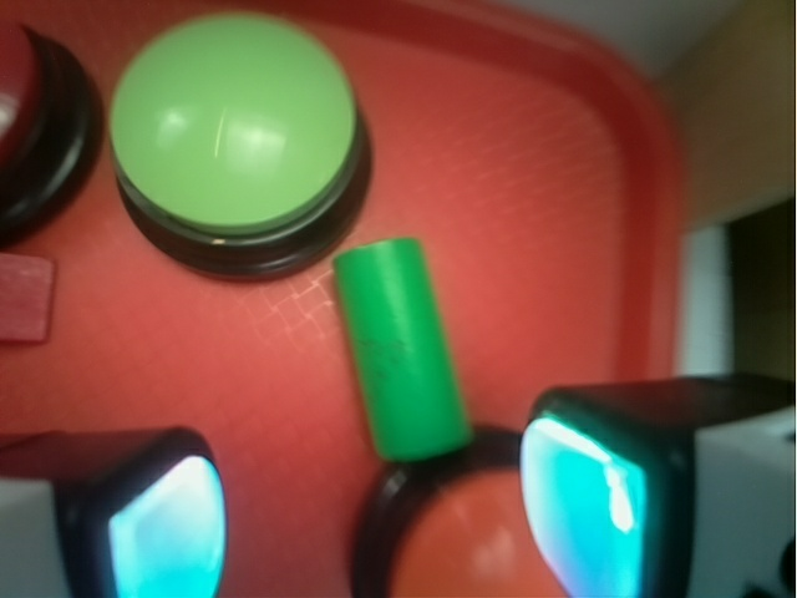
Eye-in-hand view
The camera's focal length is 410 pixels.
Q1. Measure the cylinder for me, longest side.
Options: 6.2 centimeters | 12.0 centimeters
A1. 6.2 centimeters

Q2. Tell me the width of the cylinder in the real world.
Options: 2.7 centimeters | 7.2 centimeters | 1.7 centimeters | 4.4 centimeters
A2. 2.7 centimeters

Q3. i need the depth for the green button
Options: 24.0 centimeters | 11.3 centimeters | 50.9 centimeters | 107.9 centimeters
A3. 11.3 centimeters

